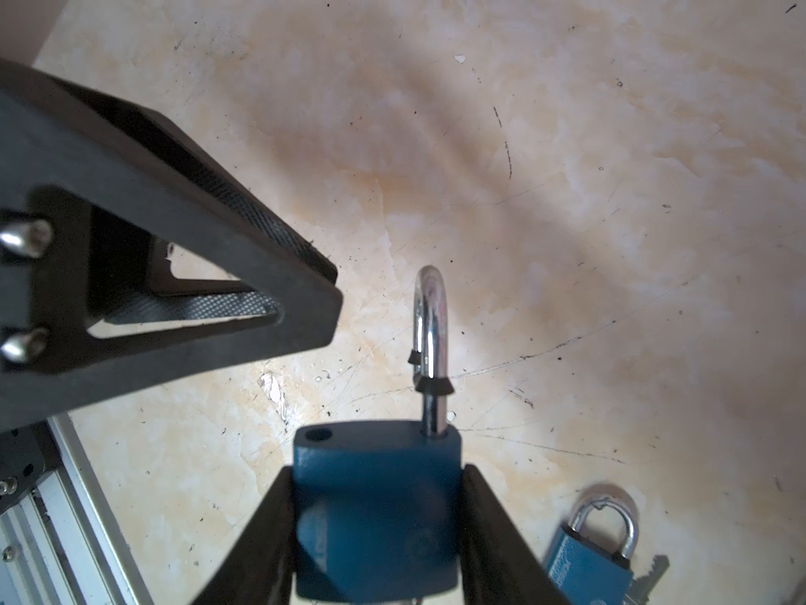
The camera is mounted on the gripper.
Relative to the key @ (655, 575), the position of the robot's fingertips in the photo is higher.
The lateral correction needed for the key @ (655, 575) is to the right.
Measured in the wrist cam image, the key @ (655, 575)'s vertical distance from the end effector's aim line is 0.123 m down.
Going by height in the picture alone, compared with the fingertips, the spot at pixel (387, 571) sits lower.
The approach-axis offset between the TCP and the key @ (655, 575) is 0.037 m.
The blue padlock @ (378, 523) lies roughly 0.011 m from the fingertips.
